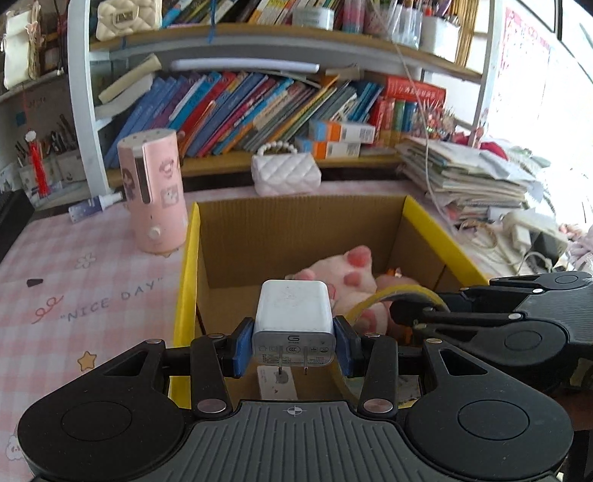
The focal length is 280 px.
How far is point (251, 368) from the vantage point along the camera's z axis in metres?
0.25

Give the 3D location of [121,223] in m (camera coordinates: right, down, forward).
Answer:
(-0.315, -0.035, 0.441)

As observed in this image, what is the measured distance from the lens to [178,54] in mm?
489

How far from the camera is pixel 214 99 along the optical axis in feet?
1.75

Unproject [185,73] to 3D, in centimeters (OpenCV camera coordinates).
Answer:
(-23.2, -35.6, 49.0)

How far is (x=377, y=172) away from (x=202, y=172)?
1.362 ft

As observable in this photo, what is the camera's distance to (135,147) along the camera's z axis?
11.28 inches

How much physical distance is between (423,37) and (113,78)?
2.550 ft

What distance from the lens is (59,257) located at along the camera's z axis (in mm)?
352

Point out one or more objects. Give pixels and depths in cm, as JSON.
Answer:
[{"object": "white charger", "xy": [293, 309], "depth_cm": 13.1}, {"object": "yellow cardboard box", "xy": [187, 266], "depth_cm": 19.4}]

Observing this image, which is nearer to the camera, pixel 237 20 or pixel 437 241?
pixel 437 241

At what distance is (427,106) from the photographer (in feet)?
2.11

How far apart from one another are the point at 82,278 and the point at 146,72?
1.328 ft

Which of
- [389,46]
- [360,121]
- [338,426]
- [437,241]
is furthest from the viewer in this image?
[360,121]

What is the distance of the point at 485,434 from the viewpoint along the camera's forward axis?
0.04 metres

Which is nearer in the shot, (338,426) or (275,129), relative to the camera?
(338,426)

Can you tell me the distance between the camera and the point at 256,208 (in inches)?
10.87

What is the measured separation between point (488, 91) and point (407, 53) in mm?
287
